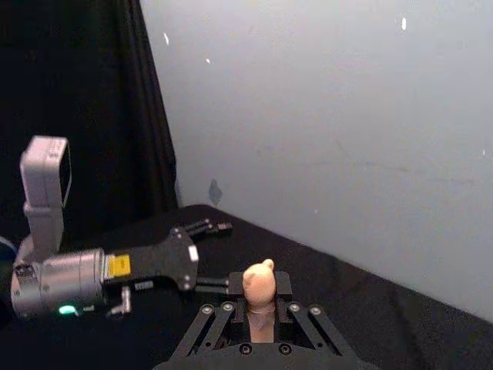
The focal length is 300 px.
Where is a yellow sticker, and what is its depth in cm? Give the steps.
Pixel: (119, 265)
Endpoints: (108, 266), (129, 264)
Size in pixels = sqrt((129 - 108)^2 + (266 - 264)^2) = 21 px
Real size ≈ 2.1 cm
Depth = focal length * real size / size in pixels = 300 * 2.1 / 21 = 30.0 cm
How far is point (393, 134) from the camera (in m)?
0.411
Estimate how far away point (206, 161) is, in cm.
80.4
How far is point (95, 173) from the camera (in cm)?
88.7
